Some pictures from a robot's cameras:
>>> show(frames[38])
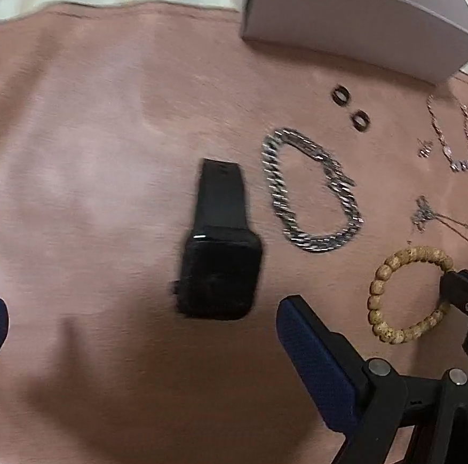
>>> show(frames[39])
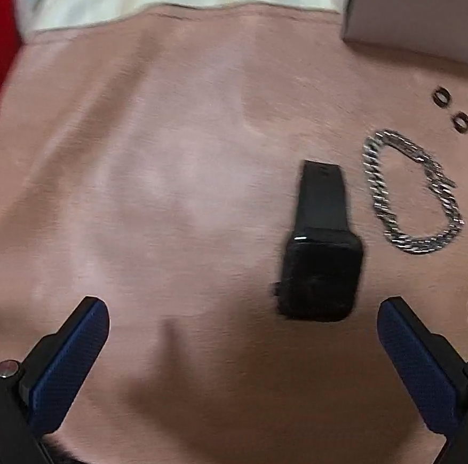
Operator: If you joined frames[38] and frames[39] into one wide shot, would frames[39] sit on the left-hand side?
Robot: Yes
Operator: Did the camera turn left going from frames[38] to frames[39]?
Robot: Yes
